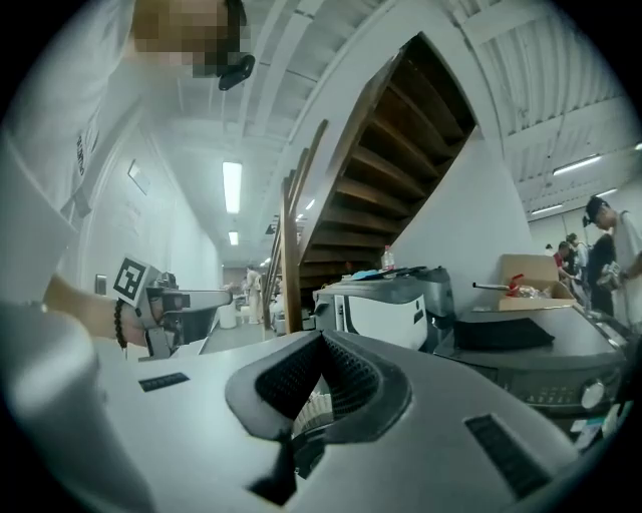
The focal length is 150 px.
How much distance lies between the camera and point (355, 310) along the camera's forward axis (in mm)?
762

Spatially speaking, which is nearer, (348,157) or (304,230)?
(348,157)

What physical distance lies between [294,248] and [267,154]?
1128 mm

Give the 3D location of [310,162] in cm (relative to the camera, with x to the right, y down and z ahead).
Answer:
(-10.9, -83.3, 123.9)

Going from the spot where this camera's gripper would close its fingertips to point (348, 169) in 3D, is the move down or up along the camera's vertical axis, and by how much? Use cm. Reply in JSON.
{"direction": "up", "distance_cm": 72.6}

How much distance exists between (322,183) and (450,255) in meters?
1.491

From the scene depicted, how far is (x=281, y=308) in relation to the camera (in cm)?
189.4

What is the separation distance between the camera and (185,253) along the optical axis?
1.730 m

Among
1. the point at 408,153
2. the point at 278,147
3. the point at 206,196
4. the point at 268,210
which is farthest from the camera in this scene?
the point at 268,210

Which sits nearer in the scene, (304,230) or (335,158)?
(335,158)

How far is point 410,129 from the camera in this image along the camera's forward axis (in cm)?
94.3

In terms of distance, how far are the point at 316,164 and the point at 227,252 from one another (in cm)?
368.9

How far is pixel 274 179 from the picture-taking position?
6.019 feet

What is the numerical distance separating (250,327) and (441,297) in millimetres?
3769

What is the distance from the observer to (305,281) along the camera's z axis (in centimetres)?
196.9

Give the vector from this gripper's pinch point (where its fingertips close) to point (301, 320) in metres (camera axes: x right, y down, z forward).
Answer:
(-0.224, 0.655, 1.479)

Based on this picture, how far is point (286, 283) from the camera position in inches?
60.93

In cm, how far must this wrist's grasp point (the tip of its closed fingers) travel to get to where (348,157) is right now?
109.4

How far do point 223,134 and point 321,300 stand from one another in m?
1.556

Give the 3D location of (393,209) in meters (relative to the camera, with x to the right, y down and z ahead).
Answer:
(0.761, -0.491, 1.508)

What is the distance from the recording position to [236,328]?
316.9 centimetres

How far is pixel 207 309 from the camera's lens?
183 millimetres

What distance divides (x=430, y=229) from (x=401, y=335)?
4.554 feet

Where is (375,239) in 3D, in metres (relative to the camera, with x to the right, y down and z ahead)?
(0.680, -0.201, 1.886)

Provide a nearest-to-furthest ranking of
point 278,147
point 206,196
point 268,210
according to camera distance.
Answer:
1. point 278,147
2. point 206,196
3. point 268,210

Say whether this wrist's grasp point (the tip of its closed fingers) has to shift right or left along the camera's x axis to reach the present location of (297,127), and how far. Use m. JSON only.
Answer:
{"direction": "left", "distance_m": 0.205}
